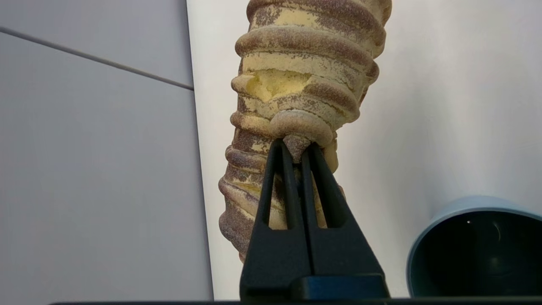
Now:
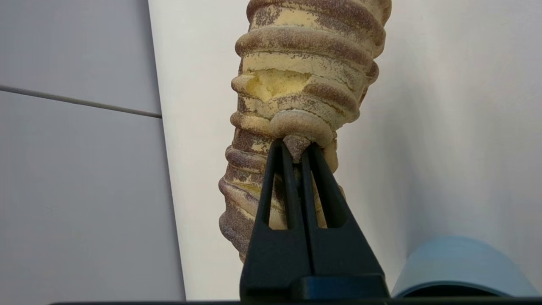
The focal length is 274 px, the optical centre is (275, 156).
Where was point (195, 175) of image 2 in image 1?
[225, 143]
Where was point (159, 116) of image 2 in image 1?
[191, 88]
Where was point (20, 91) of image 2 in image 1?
[73, 52]
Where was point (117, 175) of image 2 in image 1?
[153, 138]
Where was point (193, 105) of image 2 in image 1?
[225, 77]
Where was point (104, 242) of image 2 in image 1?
[140, 199]
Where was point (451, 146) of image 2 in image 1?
[483, 112]
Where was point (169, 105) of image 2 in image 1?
[201, 77]
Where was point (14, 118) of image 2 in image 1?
[68, 76]
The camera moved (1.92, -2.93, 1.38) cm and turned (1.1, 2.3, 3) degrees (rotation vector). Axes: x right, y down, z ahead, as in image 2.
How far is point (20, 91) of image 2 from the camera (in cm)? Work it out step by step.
In image 1: (73, 52)
Lens distortion: small
With the camera's turn undone = (73, 52) rotated by (-1.1, -2.3, -3) degrees = (52, 66)
Disparity in x = 52 - 20 = 32 px
Pixels from centre = 52 - 275 = -223 px
Depth = (focal length × move right - pixels from centre × move ahead) / disparity = (274 × 1.92 - (-223) × 1.38) / 32 = (526.08 - (-307.74)) / 32 = 833.82 / 32 = 26.1 cm
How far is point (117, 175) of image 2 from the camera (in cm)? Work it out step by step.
In image 1: (153, 138)
Lens distortion: small
With the camera's turn undone = (153, 138) rotated by (-1.1, -2.3, -3) degrees = (139, 150)
Disparity in y = 150 - 175 = -25 px
Pixels from centre = 150 - 156 = -6 px
Depth = (focal length × move down - pixels from centre × move ahead) / disparity = (274 × (-2.93) - (-6) × 1.38) / (-25) = (-802.82 - (-8.28)) / (-25) = -794.54 / (-25) = 31.8 cm
